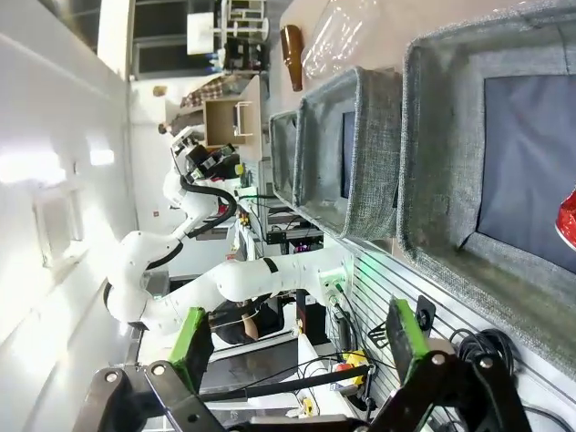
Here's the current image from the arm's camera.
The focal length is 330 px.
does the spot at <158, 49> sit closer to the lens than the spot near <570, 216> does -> no
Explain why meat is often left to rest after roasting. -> Resting lets the juices settle back through the meat, so less is lost when it is carved.
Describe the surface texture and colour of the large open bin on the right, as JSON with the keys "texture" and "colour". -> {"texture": "woven fabric", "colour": "grey"}
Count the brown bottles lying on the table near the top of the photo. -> There is one brown bottle.
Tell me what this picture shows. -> A sideways view from a robot's gripper shows grey fabric bins on a table, a white robot arm and a bright lab-like room in the background.
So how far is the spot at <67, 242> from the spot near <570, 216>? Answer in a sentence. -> I'd say 11.5 ft.
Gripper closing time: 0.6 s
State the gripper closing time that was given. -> 0.6 s
